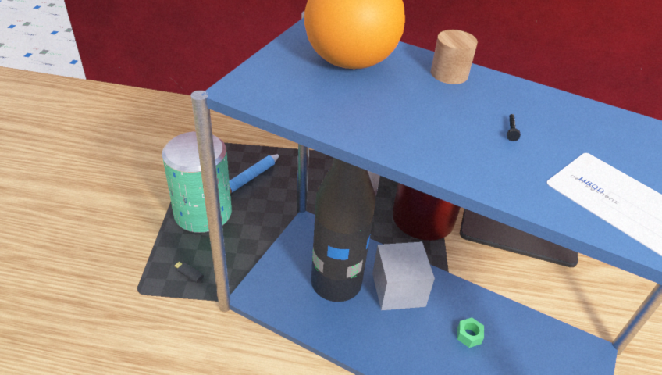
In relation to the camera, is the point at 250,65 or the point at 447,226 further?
the point at 447,226

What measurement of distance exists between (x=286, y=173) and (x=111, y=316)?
0.303 metres

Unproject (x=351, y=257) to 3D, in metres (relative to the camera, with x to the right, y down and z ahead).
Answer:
(0.021, 0.073, 0.570)

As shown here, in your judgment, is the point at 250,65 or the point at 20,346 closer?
the point at 250,65

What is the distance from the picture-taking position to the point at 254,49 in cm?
112.2

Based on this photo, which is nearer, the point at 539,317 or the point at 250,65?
the point at 250,65

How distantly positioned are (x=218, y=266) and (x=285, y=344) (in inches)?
4.47

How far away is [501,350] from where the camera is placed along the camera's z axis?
58.8cm

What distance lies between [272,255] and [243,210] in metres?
0.095

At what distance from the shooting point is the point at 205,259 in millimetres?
665

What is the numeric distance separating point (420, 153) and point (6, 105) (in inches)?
29.73

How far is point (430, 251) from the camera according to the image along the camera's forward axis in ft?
2.288

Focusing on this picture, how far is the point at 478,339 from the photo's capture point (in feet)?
1.909

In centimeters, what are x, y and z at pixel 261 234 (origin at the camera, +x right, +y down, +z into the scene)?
(-8.8, 6.0, 70.0)

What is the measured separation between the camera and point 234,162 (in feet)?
2.620

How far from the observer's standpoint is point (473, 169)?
0.380 meters

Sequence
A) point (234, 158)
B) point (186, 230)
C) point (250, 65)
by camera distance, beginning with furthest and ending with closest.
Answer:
1. point (234, 158)
2. point (186, 230)
3. point (250, 65)

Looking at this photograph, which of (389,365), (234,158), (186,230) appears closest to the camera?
(389,365)

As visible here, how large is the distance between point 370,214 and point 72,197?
42.5 centimetres

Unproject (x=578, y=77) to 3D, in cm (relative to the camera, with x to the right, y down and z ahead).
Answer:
(46.9, -20.8, 104.0)

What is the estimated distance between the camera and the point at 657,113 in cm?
106.1

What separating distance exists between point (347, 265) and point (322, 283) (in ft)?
0.154

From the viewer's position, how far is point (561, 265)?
27.23 inches
